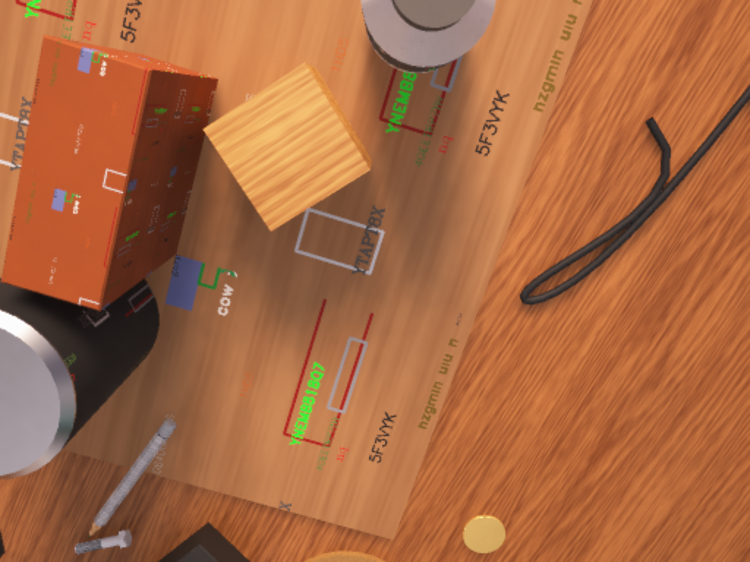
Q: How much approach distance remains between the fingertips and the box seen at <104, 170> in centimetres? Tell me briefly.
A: About 16.2 centimeters.
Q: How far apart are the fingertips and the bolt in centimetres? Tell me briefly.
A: About 36.2 centimeters from the bolt.
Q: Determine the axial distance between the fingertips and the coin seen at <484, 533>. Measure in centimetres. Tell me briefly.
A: That'd be 25.5 centimeters.
